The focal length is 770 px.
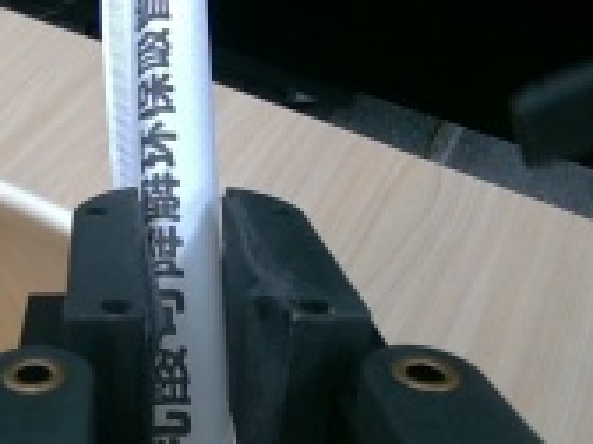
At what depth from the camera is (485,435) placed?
0.222 feet

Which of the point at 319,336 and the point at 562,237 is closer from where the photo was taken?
the point at 319,336

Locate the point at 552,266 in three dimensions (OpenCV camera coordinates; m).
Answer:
(0.133, 0.023, 0.454)

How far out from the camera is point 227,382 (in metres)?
0.096

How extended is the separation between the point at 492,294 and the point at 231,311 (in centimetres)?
35.8

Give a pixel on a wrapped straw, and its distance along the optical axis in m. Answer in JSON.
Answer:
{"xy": [153, 47], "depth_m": 0.112}

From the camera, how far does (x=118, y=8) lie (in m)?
0.118

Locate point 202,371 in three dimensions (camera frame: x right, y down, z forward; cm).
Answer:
(-1.2, 1.8, 9.5)

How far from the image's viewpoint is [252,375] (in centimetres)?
8.6

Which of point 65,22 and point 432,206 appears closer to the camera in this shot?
point 432,206

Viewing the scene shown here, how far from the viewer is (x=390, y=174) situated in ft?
1.582

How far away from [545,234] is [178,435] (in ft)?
1.332

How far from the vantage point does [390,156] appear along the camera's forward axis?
49.3 cm

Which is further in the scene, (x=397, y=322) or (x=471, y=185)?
(x=471, y=185)

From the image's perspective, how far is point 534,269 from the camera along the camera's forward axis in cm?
45.0

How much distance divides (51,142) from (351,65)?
74.0cm

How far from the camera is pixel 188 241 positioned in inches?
3.93

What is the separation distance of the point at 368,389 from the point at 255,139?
41.7 centimetres
